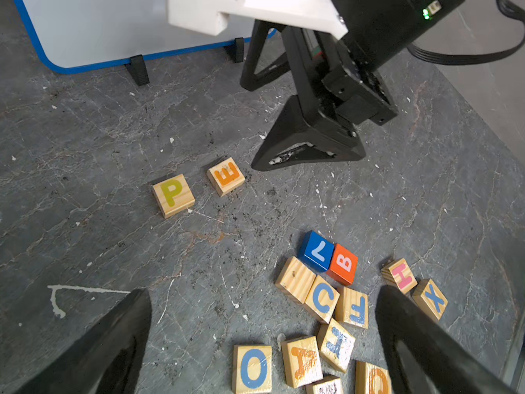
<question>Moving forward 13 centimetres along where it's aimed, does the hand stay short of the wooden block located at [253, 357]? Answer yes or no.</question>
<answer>no</answer>
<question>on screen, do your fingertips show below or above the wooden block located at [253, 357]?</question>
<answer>above</answer>
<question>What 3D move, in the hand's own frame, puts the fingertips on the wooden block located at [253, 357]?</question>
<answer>left 0.9 centimetres, down 14.4 centimetres, forward 5.9 centimetres</answer>
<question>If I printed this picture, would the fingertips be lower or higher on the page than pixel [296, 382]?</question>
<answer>higher</answer>
